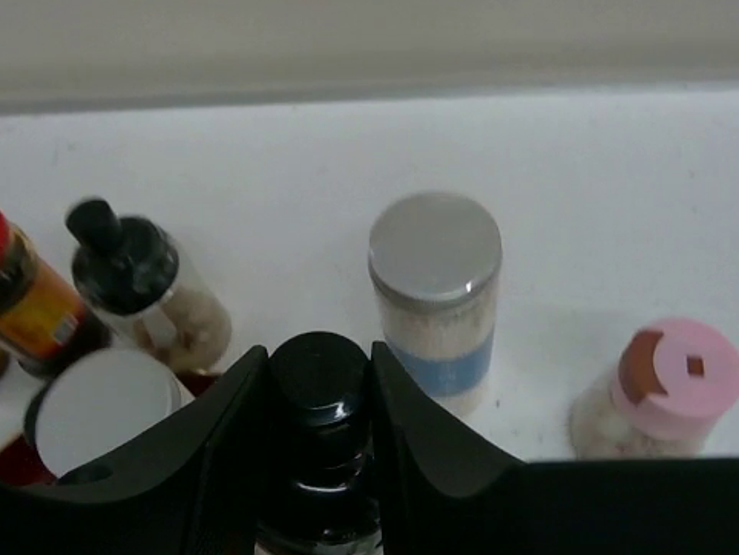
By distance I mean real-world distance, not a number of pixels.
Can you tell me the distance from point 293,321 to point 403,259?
0.590ft

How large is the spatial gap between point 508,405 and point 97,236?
25.6 centimetres

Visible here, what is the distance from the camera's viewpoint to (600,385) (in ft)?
1.118

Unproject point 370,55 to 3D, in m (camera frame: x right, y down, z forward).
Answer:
(0.000, -0.195, 0.530)

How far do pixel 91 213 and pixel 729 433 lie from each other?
37.2cm

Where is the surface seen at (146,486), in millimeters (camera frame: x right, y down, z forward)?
(-25, 24, 66)

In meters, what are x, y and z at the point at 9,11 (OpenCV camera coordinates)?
(-0.326, -0.242, 0.526)

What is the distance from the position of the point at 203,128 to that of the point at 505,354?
0.334 meters

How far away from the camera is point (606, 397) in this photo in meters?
0.307

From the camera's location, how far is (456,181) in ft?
1.532

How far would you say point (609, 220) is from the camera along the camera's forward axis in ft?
1.418

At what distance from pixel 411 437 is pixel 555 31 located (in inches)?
18.70

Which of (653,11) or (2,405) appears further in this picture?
(653,11)

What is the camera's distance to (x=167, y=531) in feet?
0.201

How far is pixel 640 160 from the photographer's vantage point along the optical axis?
1.498ft

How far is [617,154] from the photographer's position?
462 mm

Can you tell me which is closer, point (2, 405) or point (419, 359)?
point (419, 359)

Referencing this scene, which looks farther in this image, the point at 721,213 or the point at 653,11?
the point at 653,11

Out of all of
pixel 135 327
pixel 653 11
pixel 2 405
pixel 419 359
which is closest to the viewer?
pixel 419 359

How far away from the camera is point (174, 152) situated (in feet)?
1.722

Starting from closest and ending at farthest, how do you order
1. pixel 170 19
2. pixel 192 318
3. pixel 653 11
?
pixel 192 318 → pixel 653 11 → pixel 170 19

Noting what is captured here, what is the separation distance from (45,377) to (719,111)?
0.535 meters

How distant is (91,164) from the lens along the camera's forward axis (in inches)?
20.91
